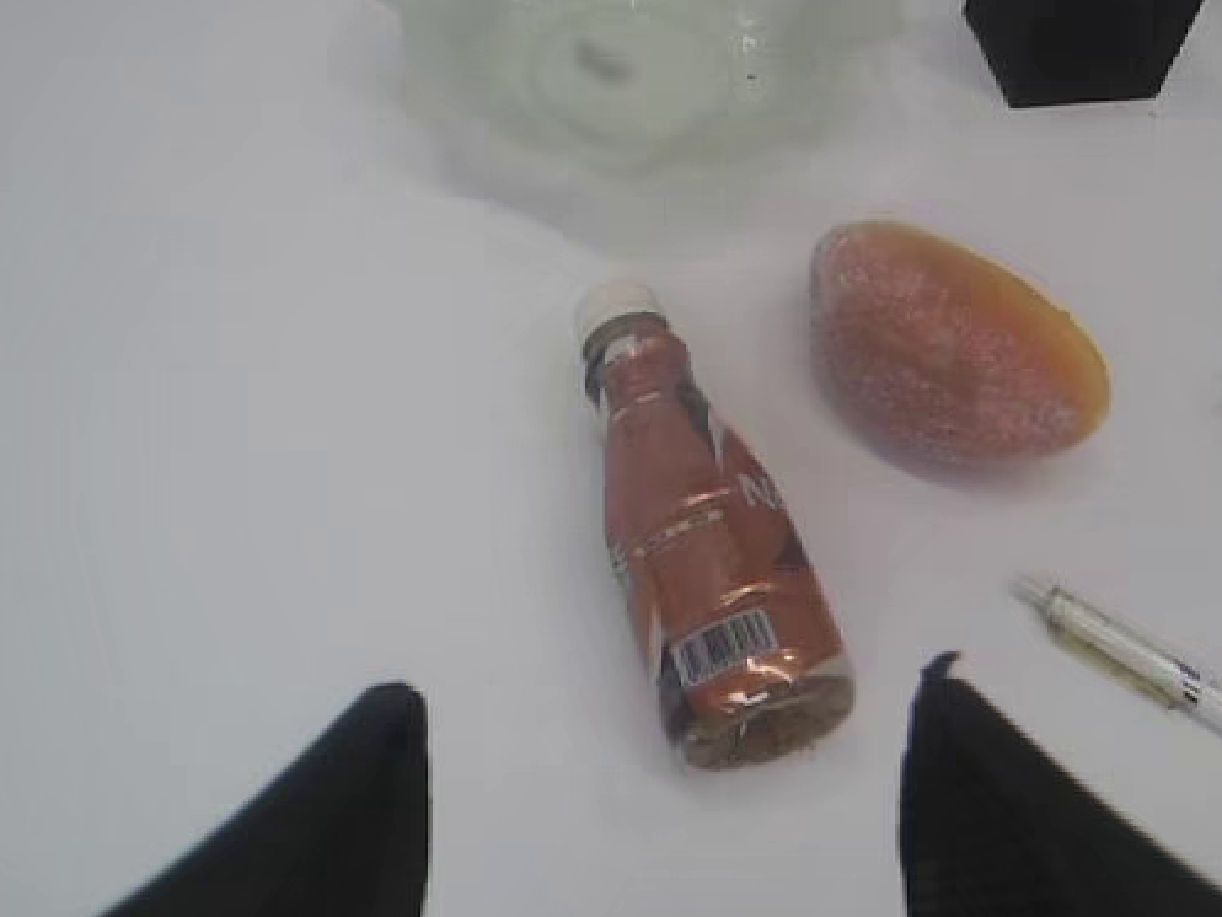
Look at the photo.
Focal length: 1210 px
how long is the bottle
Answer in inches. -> That's around 6.5 inches.
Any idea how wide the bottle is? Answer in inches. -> Somewhere near 2.1 inches.
